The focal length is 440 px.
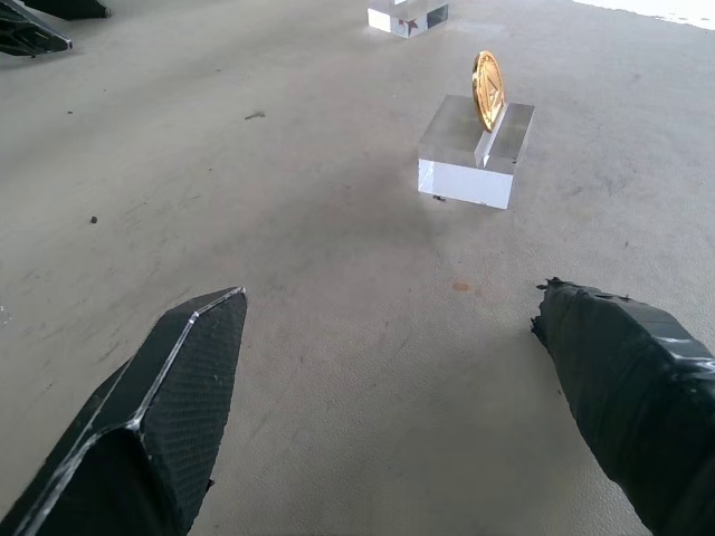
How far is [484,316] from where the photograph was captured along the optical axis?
0.111 m

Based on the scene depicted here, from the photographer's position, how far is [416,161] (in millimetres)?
156

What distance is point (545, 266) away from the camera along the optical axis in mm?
120

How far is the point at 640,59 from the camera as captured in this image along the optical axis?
0.596 ft

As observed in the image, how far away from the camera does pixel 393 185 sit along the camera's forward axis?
0.487 feet

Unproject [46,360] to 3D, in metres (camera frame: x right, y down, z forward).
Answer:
(-0.083, 0.025, 0.118)

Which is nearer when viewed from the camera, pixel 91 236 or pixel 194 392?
pixel 194 392

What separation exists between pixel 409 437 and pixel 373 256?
54mm

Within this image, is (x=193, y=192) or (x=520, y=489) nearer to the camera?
(x=520, y=489)

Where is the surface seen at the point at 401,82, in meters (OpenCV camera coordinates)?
(0.022, -0.082, 0.193)

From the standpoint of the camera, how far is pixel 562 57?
190mm

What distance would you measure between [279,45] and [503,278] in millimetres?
180

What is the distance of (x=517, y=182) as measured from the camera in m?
0.143

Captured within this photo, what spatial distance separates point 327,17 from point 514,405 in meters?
0.232

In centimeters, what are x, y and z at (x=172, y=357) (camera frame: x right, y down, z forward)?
(-2.7, 1.4, 6.6)

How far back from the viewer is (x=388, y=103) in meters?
0.182

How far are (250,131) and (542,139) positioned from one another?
11.2 centimetres

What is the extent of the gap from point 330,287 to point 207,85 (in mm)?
140

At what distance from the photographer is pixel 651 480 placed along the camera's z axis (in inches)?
2.54

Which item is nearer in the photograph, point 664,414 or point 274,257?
point 664,414

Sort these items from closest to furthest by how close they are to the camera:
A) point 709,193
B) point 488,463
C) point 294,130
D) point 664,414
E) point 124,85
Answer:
point 664,414 < point 488,463 < point 709,193 < point 294,130 < point 124,85

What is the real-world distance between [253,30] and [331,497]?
0.243m

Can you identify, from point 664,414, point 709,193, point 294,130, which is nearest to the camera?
point 664,414
